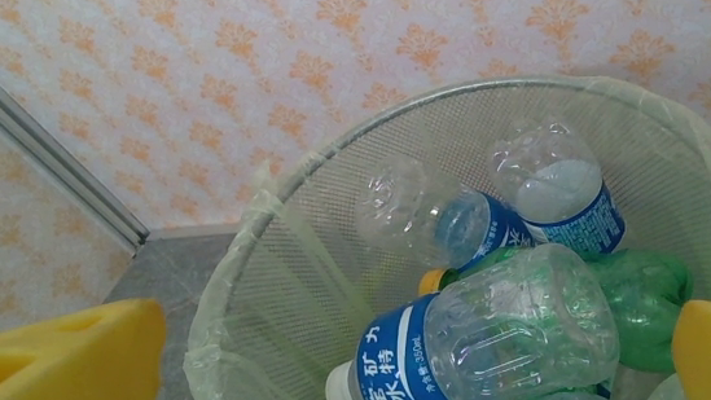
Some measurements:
**Question:** If the wrist camera were aimed at the green bottle at 645,284, which way should it pan to aim at the blue label at 404,398, right or left?
**Answer:** left

**Question:** Counting the blue label at 404,398 and the green bottle at 645,284, how many lie further right in the image than the green bottle at 645,284: one or none?
**Answer:** none

